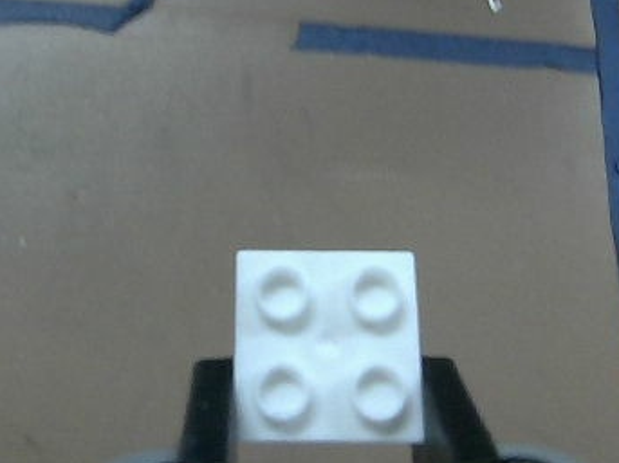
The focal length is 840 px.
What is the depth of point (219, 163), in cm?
25.8
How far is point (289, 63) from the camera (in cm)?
27.0
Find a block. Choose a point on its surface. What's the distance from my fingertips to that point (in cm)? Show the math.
Where the fingertips would meet: pixel (323, 411), depth ≈ 16.0 cm
Block: pixel (327, 363), depth ≈ 14.2 cm
Ahead = object depth − fingertip depth = 14.2 − 16.0 = -1.8 cm
Right of the fingertips ≈ -0.1 cm
Down from the fingertips ≈ -1.5 cm
Straight-line distance = √(ahead² + right² + down²) = √((-1.8)² + (-0.1)² + (-1.5)²) = 2.3 cm
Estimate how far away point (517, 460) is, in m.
0.12
